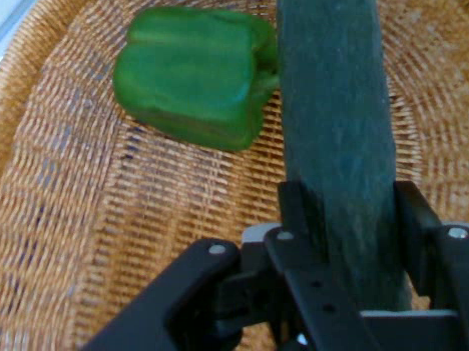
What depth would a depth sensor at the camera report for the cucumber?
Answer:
Around 0.174m.
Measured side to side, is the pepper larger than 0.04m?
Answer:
yes
